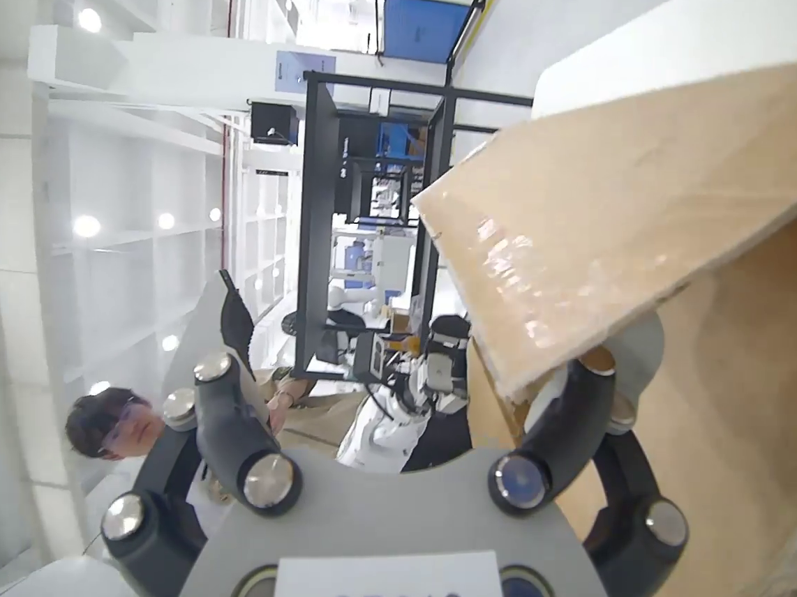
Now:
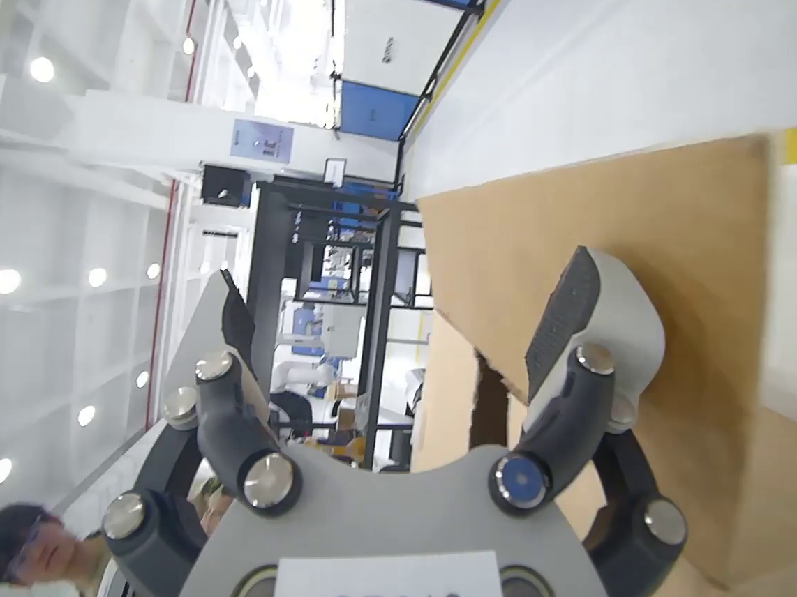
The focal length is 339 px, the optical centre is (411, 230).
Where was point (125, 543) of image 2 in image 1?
on the gripper
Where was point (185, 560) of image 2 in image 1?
on the gripper
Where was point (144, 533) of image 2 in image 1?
on the gripper
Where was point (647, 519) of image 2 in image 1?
on the gripper
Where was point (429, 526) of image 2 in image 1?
on the gripper
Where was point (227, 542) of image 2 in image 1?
on the gripper
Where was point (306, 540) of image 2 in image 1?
on the gripper
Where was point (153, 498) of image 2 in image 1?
on the gripper
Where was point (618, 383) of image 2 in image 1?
on the gripper
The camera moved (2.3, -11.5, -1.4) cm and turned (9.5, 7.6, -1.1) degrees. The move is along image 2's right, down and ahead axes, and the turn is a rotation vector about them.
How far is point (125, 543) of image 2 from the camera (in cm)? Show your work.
Match in image 1: it moves with the camera, so can't triangulate
Estimated depth ≈ 5.3 cm
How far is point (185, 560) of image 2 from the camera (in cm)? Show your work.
Match in image 1: it moves with the camera, so can't triangulate
Estimated depth ≈ 5.3 cm
